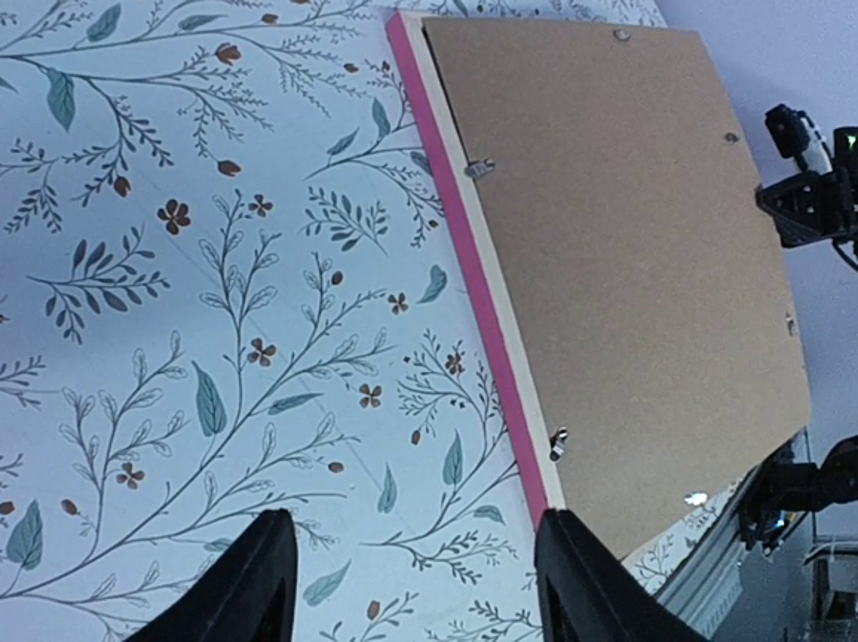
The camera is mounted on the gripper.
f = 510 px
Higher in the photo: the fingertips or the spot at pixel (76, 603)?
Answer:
the fingertips
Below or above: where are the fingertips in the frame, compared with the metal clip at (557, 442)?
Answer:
below
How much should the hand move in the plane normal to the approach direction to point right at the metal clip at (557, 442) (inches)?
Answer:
3.5 inches to the right; 5.2 inches down
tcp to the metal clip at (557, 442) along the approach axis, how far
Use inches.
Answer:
6.4 inches
